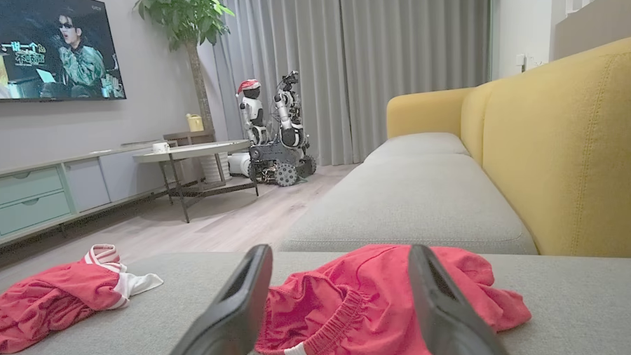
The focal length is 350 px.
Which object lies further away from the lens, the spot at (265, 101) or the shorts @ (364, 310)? The spot at (265, 101) lies farther out.
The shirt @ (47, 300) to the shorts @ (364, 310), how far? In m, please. I get 0.39 m.
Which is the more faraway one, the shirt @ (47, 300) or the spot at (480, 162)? The farther one is the spot at (480, 162).
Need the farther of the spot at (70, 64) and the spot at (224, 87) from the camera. The spot at (224, 87) is further away.
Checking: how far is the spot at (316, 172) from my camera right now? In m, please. I'd estimate 3.67 m.
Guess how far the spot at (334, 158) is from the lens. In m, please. 4.10 m, roughly.
